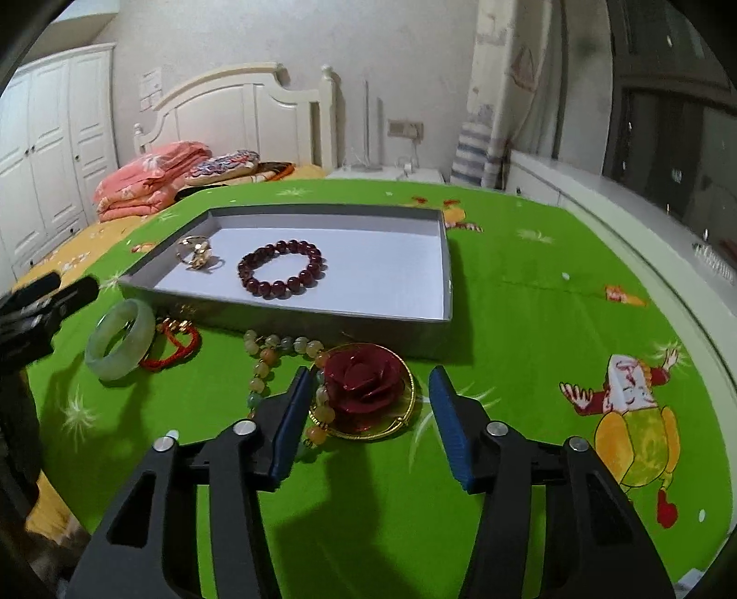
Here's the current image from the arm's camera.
Which is farther from the spot the photo was taken from, the point at (558, 355) or the point at (263, 166)?
The point at (263, 166).

Please report the distance between the lens and the point at (169, 190). Report lengths in millimeters.
Approx. 1076 mm.

How far does the camera sit from the point at (209, 150) in millimeters?
Approx. 1336 mm.

